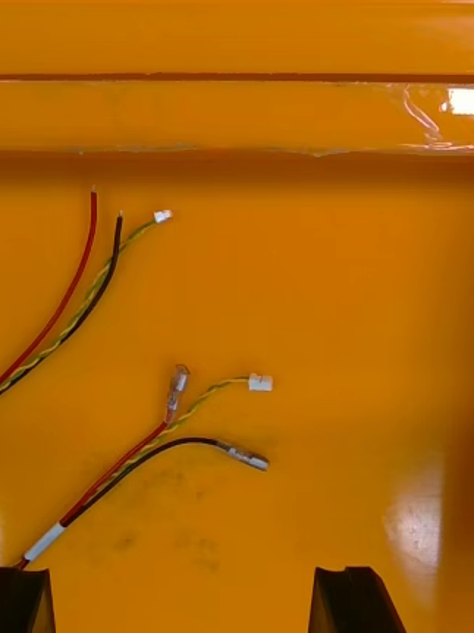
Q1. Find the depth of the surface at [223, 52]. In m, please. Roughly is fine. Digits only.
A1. 0.13

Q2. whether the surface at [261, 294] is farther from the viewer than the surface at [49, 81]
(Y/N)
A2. Y

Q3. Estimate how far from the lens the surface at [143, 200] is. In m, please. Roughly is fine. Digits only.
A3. 0.20

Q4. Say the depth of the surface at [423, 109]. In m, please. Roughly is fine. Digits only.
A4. 0.14

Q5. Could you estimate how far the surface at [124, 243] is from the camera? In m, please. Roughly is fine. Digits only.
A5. 0.20

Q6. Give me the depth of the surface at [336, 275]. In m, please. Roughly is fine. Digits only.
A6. 0.22

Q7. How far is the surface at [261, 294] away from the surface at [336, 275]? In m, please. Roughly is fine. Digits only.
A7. 0.03

